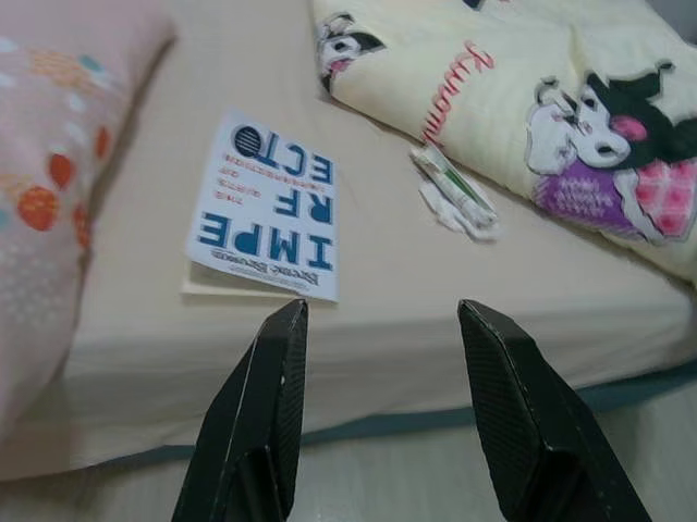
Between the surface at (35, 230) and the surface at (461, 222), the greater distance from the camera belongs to the surface at (461, 222).
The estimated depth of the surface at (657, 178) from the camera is 480 mm.
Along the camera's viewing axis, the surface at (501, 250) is 516 mm out.
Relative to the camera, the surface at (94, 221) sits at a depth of 459 mm.
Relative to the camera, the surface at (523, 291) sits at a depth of 488 mm.
